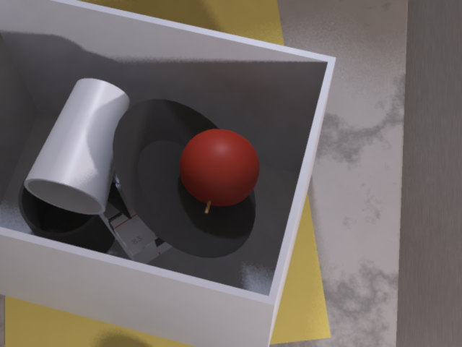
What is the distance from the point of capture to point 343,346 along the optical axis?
0.735 m

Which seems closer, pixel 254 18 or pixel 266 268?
pixel 266 268

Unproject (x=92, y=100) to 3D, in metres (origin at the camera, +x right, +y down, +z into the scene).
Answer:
(-0.110, -0.058, 0.627)

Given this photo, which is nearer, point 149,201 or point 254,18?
point 149,201

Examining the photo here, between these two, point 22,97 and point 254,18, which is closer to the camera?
point 22,97

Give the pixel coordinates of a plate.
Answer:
(161, 184)

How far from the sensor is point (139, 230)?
64.9 centimetres

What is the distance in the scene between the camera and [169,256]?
76.8 centimetres

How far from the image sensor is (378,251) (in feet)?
2.532

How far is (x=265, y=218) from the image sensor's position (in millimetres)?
783

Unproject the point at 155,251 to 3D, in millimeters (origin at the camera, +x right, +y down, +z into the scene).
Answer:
(-63, 65, 658)

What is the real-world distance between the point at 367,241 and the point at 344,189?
0.195 feet

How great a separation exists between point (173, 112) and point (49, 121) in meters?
0.216

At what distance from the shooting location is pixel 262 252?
2.522ft

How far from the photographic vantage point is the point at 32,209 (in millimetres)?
737

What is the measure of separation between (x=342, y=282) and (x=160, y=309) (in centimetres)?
20.9

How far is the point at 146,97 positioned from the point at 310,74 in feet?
0.592

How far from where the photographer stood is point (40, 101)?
80.9 cm
